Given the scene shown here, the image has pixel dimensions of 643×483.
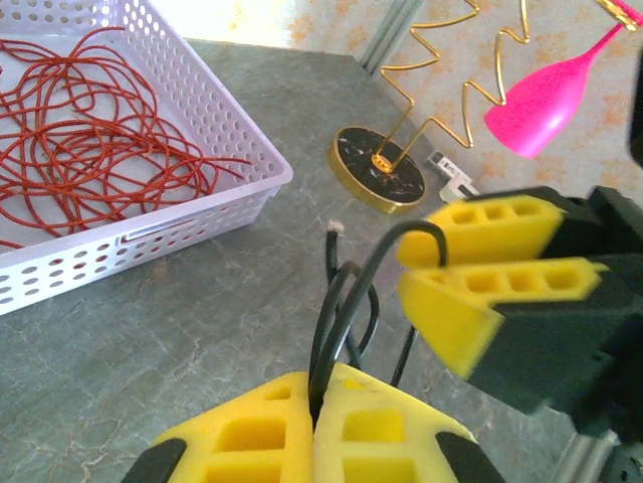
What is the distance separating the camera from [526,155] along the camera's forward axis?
494mm

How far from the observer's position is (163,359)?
29.8 centimetres

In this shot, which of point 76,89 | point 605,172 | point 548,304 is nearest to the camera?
point 548,304

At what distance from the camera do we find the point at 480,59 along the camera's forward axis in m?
0.695

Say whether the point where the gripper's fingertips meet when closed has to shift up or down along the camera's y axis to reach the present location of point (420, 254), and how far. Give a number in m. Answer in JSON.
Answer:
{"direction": "up", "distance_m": 0.030}

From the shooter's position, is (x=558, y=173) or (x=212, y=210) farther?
(x=558, y=173)

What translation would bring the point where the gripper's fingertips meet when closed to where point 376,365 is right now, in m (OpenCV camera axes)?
(0.057, 0.085, 0.290)

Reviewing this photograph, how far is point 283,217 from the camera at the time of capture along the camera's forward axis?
0.445 metres

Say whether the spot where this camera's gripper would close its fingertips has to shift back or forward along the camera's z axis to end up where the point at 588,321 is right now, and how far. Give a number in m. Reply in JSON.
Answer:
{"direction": "forward", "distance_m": 0.022}

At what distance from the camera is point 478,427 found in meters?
0.395

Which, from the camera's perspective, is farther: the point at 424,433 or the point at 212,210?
the point at 212,210

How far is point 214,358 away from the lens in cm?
31.7

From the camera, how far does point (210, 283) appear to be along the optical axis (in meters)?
0.355

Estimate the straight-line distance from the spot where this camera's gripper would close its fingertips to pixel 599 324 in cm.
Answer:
8.6

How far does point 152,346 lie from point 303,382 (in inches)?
10.05

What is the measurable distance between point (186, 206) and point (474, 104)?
2.039ft

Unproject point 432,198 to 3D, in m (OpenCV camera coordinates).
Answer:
(0.181, -0.068, 0.616)

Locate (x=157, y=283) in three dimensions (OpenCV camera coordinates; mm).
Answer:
(-134, 34, 332)

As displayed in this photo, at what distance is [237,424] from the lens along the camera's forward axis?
0.070m

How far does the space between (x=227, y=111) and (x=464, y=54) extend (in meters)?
0.523

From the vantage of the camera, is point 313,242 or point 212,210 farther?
point 313,242

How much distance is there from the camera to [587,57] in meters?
0.431

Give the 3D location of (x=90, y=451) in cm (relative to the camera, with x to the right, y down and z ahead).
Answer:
(-14.2, 13.2, 24.7)

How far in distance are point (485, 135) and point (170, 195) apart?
1.911 ft

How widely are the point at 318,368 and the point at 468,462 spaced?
3.3 cm

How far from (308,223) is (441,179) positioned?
0.314m

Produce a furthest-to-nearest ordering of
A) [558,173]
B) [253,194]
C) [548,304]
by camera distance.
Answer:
[558,173] → [253,194] → [548,304]
